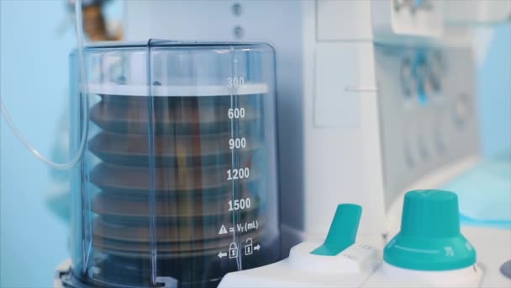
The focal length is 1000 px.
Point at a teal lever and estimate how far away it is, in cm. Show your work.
Position in the image: (341, 230)
Endpoints: (325, 255), (357, 205)
Apparent size = sqrt((357 - 325)^2 + (255 - 205)^2) = 59 px
True size ≈ 4.2 cm
Depth = focal length * true size / apparent size = 1000 * 4.2 / 59 = 71.2 cm
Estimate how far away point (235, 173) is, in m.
0.71
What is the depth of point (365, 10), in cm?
76.5
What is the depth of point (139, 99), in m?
0.70
